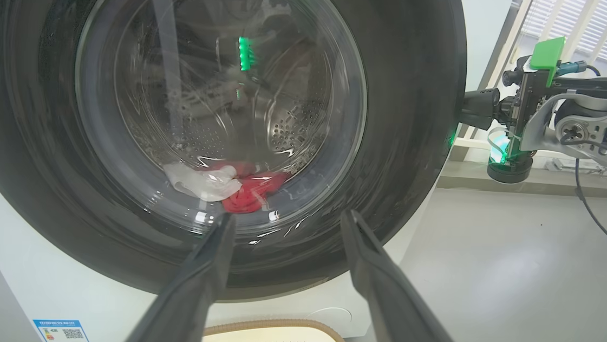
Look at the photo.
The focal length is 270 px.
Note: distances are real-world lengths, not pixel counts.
Input: Let me check the distance from the point at 15,48 to the point at 480,49.
Output: 46.2 cm.
Input: depth of the small white cloth
Output: 40.3 cm.
Input: Point to a soft red cloth, then give the depth in cm.
Output: 251,192, 39.8 cm
